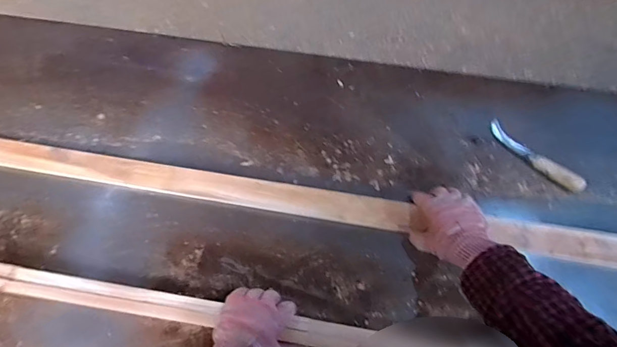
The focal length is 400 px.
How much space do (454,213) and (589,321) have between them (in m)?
0.210

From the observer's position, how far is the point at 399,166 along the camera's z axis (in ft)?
2.323

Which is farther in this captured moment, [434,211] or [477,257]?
[434,211]

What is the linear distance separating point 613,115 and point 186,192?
74.4 centimetres

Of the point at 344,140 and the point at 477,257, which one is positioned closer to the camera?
the point at 477,257

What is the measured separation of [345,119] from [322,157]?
0.279 ft

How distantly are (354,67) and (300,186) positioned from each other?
26.1 centimetres

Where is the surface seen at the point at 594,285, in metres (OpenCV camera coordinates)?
(0.457, 0.179, 0.638)

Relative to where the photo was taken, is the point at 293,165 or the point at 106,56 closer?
the point at 293,165

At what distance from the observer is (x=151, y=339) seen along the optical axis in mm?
618

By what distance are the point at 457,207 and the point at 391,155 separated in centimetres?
16.2

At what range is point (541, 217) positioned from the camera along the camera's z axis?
0.654 metres

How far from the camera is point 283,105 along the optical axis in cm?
75.1

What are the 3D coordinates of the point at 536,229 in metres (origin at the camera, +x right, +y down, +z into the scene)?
(0.367, 0.091, 0.642)

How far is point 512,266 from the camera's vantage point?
499 millimetres

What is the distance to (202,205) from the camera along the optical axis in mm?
685

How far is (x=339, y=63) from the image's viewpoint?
76.6 centimetres

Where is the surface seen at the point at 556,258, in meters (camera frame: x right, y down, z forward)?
(0.398, 0.136, 0.639)

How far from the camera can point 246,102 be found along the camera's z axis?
75.7 cm

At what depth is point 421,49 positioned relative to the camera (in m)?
1.436

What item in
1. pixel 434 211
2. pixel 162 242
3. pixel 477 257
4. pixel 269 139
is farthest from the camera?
pixel 269 139

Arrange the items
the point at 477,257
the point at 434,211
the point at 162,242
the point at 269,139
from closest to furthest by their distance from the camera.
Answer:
1. the point at 477,257
2. the point at 434,211
3. the point at 162,242
4. the point at 269,139

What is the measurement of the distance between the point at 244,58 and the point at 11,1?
4.717ft
